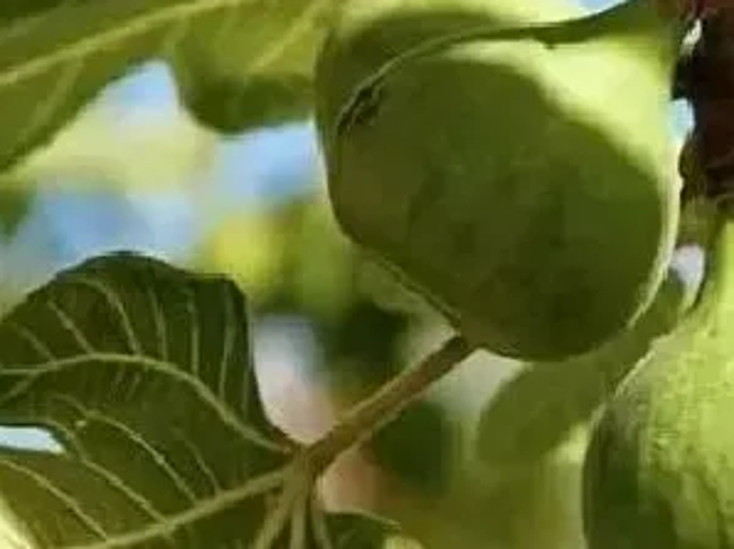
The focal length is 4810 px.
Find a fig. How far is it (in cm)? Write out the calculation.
Location: (511, 166)
Endpoints: (328, 38), (663, 269)
Size in pixels = √((663 - 328)² + (269 - 38)²) = 407 px
Actual size ≈ 4.7 cm
Distance from the camera = focal length · actual size / size in pixels = 4810 · 4.7 / 407 = 55.5 cm
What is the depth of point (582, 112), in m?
0.559
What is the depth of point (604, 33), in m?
0.575
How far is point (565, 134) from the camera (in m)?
0.556
